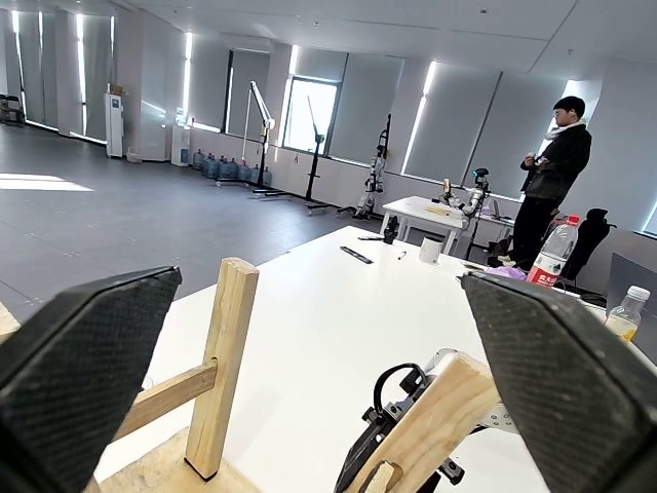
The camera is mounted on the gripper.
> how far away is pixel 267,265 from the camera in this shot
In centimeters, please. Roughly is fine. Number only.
88
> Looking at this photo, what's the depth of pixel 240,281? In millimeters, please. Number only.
245
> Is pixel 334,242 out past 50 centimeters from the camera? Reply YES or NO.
YES
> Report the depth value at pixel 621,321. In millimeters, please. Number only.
753
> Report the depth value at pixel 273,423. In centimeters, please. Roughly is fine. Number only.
42
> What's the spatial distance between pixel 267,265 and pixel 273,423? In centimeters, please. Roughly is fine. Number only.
52
